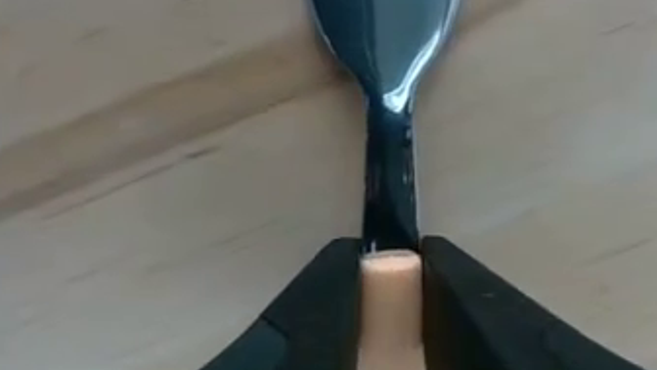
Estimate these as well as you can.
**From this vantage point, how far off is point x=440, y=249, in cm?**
9.5 cm

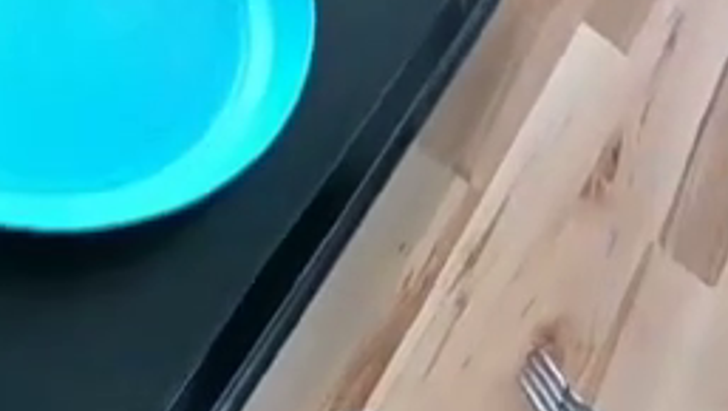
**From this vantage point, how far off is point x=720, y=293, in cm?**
53.1 cm

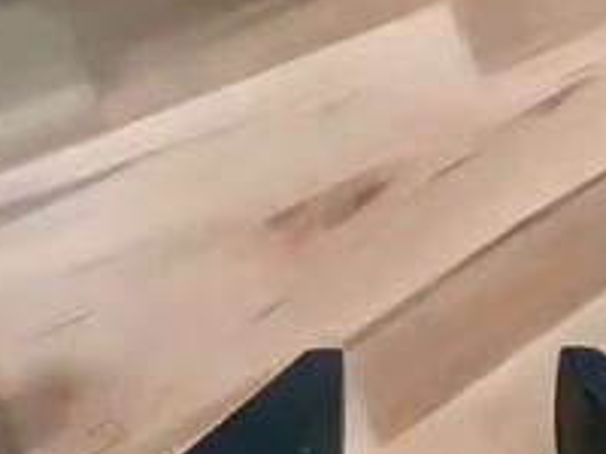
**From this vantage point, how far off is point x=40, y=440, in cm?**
28.1 cm

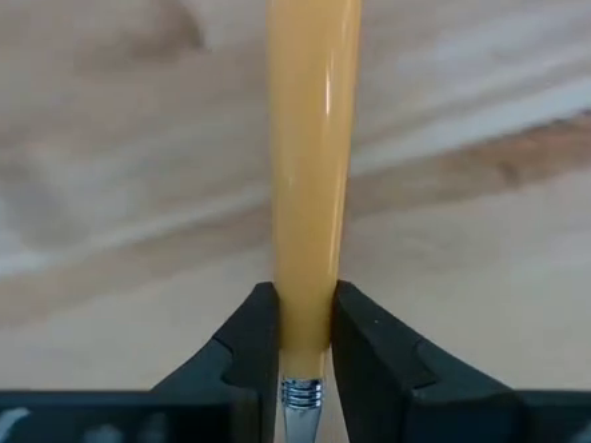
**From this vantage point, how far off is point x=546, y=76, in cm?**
12.2 cm

